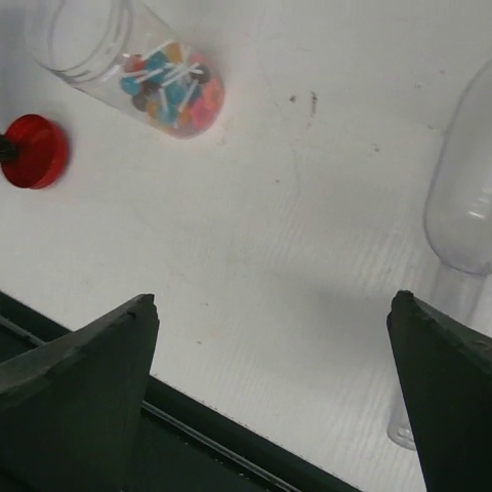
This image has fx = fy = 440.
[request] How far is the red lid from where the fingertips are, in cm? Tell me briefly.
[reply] I estimate 34.6 cm.
